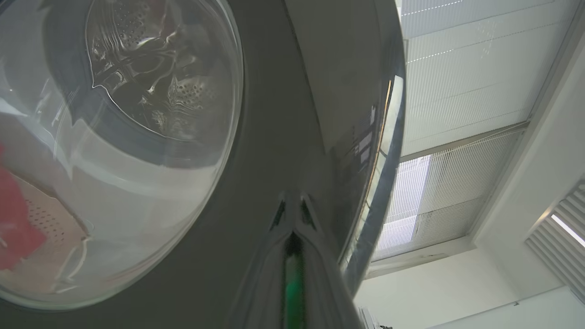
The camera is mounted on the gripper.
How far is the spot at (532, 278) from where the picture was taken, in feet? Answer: approx. 5.8 feet
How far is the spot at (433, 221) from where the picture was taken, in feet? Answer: approx. 7.8 feet
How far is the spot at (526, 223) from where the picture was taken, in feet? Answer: approx. 5.9 feet
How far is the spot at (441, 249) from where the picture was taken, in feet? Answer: approx. 8.4 feet
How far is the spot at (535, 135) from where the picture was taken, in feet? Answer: approx. 5.3 feet
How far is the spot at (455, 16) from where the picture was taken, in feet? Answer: approx. 3.8 feet
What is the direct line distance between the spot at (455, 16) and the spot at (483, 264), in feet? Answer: approx. 7.7 feet
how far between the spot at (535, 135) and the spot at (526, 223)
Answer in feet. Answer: approx. 2.5 feet
